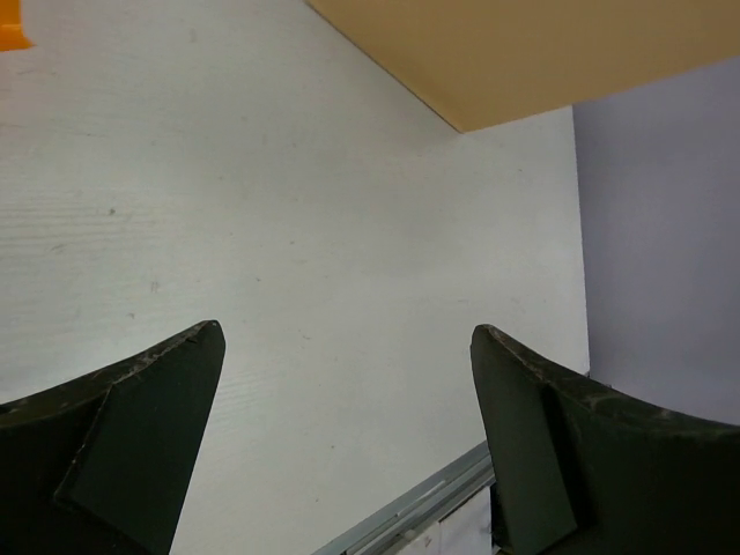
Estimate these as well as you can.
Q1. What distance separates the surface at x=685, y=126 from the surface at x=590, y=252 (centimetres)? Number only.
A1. 21.8

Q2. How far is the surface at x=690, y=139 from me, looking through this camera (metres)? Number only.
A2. 0.636

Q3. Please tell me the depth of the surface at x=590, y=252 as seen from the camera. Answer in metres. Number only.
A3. 0.740

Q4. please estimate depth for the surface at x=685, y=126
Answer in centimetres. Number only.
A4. 63.9

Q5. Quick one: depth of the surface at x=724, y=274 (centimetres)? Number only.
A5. 63.2

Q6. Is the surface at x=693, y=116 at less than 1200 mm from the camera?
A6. Yep

